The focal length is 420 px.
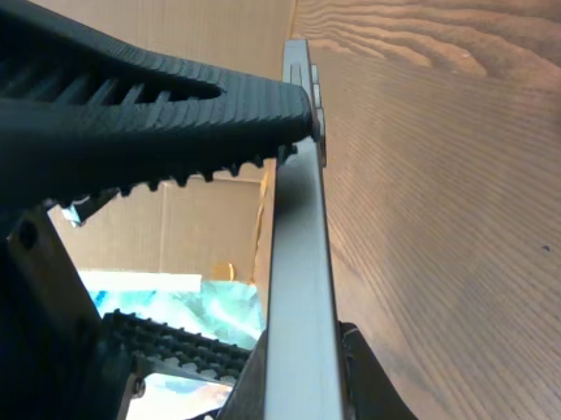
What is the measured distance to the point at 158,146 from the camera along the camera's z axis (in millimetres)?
56

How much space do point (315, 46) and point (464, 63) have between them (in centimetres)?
33.5

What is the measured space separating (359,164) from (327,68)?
0.550ft

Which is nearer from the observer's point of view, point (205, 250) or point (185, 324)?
point (205, 250)

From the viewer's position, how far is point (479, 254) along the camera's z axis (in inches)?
8.73

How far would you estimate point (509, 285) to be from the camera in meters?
0.200

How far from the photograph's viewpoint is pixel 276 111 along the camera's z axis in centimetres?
6.2

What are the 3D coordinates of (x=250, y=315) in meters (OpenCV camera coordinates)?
(-0.064, 0.228, 0.920)

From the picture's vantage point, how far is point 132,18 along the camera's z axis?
2.056ft

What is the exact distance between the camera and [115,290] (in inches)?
33.20

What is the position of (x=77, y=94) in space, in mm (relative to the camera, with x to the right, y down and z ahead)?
(-34, -19, 71)

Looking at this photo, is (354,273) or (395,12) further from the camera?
(354,273)

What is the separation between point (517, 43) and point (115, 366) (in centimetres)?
22.7

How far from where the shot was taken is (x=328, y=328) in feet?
0.235

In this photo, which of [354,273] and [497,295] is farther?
[354,273]

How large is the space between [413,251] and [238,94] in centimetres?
24.6

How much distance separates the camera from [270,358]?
0.069m

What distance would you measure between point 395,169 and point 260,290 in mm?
526

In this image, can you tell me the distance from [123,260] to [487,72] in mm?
716

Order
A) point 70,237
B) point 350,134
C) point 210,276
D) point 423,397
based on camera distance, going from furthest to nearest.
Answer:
1. point 210,276
2. point 70,237
3. point 350,134
4. point 423,397

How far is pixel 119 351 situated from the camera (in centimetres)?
13.7

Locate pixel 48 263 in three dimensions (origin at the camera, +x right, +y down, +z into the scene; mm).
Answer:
(-66, 15, 123)

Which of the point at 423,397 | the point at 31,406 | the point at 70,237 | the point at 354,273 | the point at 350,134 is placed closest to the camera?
the point at 31,406
